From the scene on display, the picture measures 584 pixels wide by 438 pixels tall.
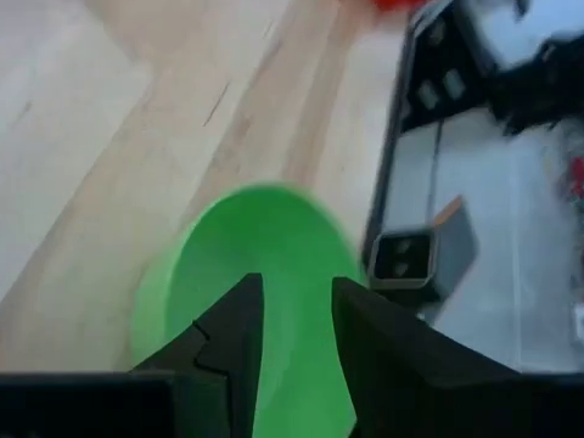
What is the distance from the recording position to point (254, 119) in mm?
235

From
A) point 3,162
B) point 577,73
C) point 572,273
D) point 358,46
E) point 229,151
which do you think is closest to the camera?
point 3,162

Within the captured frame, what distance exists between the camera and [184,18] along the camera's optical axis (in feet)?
0.677

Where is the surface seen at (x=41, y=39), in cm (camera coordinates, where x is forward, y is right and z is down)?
(14.8, -9.9, -7.1)

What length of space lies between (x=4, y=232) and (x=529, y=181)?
421.5 centimetres

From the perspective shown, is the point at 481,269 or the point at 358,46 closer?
the point at 358,46

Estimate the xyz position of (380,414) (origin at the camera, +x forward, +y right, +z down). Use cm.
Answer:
(7.5, 1.7, 3.7)

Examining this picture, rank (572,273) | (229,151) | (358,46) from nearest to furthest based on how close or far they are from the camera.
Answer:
1. (229,151)
2. (358,46)
3. (572,273)

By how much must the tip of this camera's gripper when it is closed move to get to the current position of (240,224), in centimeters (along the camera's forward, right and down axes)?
(8.1, -2.7, -1.8)

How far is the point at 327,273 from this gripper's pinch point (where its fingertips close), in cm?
9.7

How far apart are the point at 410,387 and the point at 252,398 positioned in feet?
0.114

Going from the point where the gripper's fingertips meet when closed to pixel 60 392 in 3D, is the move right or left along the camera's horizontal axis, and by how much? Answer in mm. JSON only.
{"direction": "left", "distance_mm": 22}

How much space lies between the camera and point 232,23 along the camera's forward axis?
9.27 inches

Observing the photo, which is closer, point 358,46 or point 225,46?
point 225,46

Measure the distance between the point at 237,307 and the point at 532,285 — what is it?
375.4 centimetres

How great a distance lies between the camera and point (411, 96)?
0.639 meters

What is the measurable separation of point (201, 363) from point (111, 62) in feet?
0.519

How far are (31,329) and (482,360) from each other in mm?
138

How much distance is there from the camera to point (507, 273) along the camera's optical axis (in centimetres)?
293.0

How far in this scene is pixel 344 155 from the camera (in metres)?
0.305

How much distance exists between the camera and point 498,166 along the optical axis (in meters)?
3.201

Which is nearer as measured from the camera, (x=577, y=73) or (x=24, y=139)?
(x=24, y=139)

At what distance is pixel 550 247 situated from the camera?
3784 millimetres

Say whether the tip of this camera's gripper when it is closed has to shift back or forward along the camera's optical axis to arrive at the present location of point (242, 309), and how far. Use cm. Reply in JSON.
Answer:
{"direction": "back", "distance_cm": 2.8}

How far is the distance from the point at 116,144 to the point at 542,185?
14.862 ft

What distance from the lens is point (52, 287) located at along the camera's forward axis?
0.136 meters

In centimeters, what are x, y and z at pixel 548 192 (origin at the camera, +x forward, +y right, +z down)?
(404.7, 250.8, -25.5)
